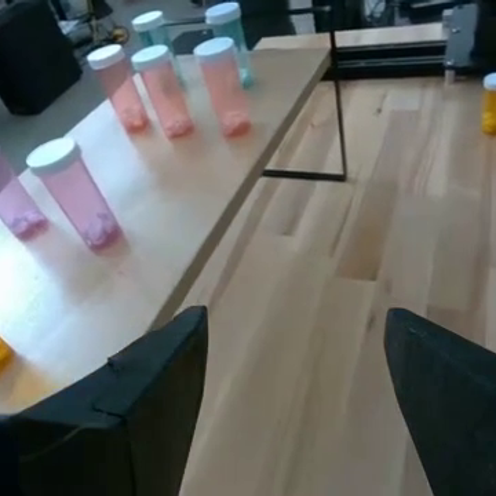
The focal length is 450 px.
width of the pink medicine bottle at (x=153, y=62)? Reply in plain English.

Best guess: 2.5 cm.

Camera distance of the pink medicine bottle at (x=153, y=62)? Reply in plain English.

It's 30.0 cm away.

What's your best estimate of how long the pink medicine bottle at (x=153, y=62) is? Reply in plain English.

It's about 6.4 cm long.

